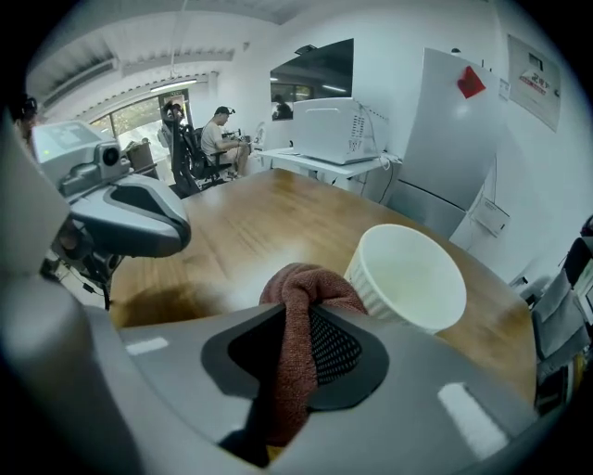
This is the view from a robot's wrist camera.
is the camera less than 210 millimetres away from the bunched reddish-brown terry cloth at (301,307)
Yep.

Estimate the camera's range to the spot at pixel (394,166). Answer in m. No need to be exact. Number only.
0.83

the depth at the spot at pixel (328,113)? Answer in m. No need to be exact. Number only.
0.42

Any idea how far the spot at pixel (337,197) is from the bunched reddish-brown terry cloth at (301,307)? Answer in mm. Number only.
329

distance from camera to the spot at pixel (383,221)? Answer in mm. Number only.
288

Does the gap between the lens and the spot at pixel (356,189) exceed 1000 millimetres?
Yep.

